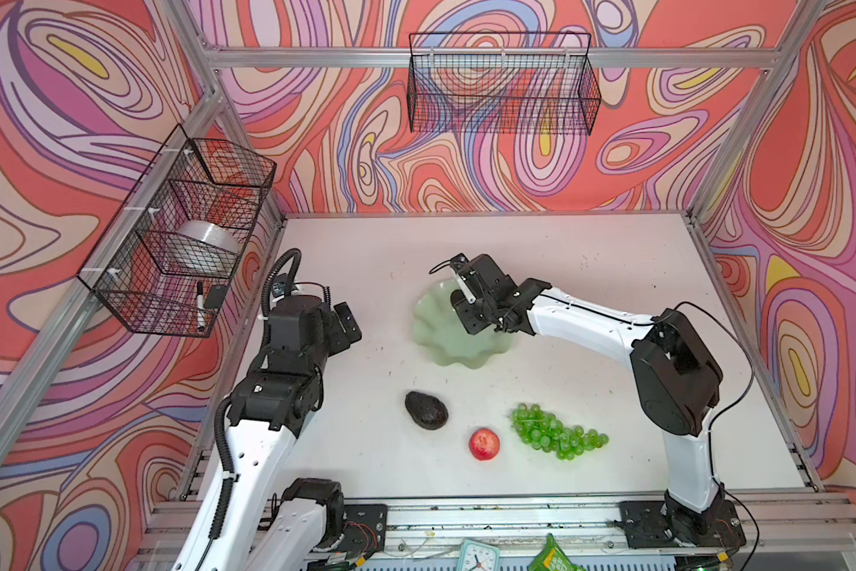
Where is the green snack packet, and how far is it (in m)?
(552, 558), 0.708 m
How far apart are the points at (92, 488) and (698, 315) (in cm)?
88.5
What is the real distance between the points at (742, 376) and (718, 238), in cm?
40.6
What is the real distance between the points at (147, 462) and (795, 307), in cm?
126.0
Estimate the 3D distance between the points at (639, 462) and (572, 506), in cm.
15.6
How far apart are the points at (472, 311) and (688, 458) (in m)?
0.418
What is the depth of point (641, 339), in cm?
53.1
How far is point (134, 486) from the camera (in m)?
0.727
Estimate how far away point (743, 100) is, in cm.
102.3
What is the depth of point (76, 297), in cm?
60.8
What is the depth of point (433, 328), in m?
0.987
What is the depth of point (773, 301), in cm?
97.4
